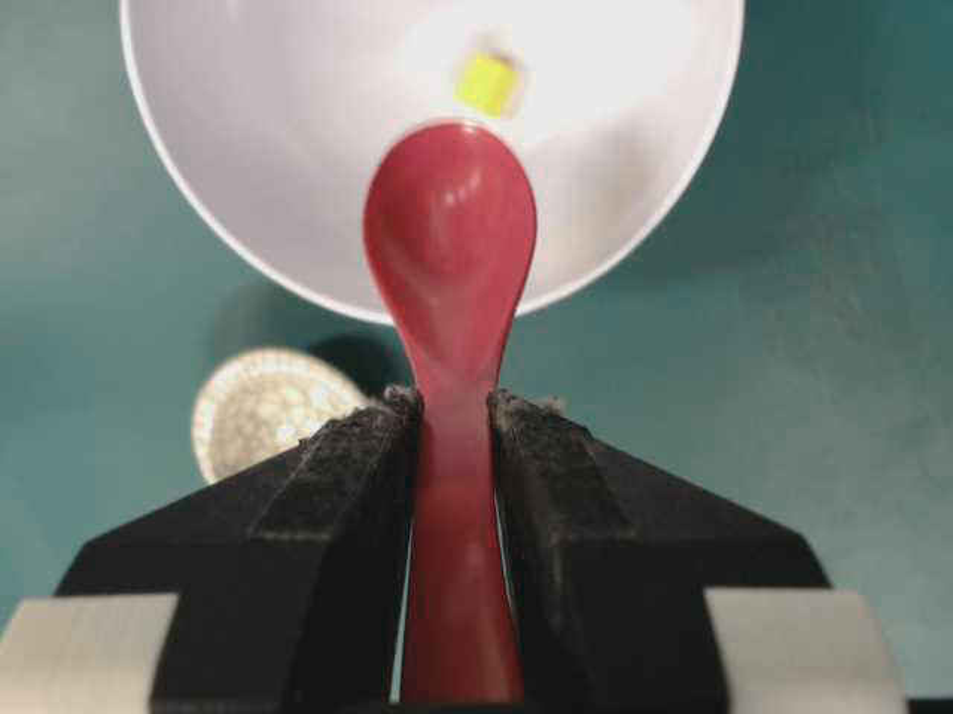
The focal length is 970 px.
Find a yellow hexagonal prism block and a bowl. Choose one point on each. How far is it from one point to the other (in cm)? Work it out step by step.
Yellow hexagonal prism block: at (489, 82), depth ≈ 27.6 cm
Bowl: at (238, 136), depth ≈ 27.1 cm
Gap across the image ≈ 7.2 cm
Depth gap = 27.6 - 27.1 = 0.5 cm
Straight-line distance = sqrt(gap across the image^2 + depth gap^2) = sqrt(7.2^2 + 0.5^2) = 7.2 cm
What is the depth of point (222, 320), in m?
0.34
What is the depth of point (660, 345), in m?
0.33
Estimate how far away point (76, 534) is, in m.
0.38
